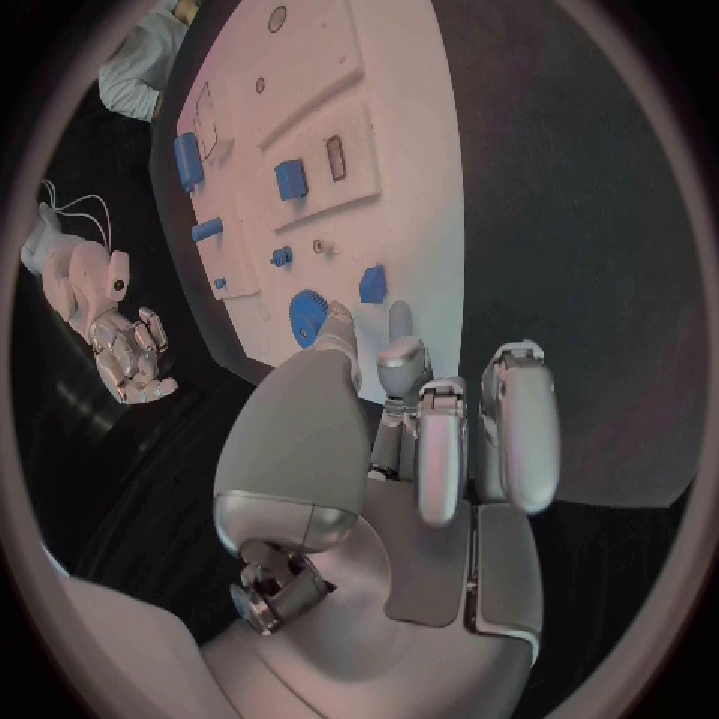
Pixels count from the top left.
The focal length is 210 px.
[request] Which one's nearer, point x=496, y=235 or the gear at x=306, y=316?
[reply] point x=496, y=235
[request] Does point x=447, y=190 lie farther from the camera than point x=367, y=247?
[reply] no
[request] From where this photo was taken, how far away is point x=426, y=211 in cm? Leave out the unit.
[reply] 10.9
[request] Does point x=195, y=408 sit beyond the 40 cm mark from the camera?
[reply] yes
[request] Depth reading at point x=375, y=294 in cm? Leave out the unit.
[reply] 13.4
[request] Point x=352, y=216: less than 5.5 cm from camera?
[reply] no
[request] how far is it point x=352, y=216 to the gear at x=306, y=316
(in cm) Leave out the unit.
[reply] 8.6
